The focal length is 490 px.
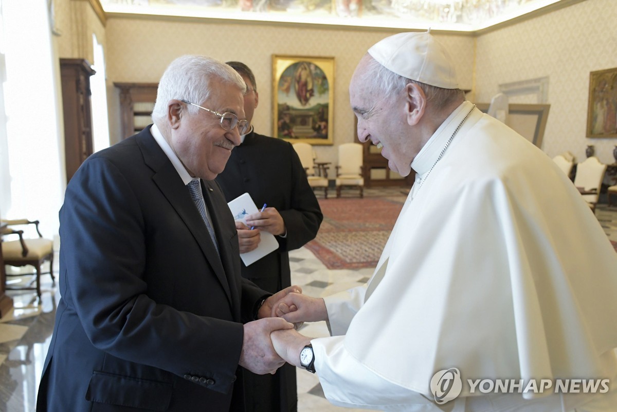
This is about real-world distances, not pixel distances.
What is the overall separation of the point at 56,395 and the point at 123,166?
2.45ft

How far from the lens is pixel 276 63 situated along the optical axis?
1546 cm

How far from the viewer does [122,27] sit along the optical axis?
568 inches

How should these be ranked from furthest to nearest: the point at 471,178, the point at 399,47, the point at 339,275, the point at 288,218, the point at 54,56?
the point at 54,56
the point at 339,275
the point at 288,218
the point at 399,47
the point at 471,178

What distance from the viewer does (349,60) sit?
52.6 ft

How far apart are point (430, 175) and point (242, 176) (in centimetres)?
154

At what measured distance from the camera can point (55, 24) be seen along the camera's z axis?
7.80 m

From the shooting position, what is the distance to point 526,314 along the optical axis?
123cm

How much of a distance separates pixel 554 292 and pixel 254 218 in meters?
1.57

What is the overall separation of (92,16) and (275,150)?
10830mm

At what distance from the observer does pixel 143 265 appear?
146 centimetres

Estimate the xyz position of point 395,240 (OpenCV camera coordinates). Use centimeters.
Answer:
(29, 12, 165)

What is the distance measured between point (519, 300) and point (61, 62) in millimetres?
8079

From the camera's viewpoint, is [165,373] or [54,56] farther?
[54,56]

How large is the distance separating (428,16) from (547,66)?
4.23m

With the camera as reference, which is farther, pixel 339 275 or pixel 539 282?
pixel 339 275

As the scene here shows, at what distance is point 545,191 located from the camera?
4.70 feet

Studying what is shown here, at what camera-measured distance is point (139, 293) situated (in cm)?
142

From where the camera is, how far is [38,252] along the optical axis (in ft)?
17.6

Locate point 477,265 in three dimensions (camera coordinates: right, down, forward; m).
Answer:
(0.44, 0.15, 1.28)

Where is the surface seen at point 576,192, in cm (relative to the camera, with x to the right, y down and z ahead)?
(85, -4, 157)

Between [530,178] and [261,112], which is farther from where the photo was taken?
[261,112]

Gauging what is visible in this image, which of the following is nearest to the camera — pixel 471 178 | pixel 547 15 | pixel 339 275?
pixel 471 178
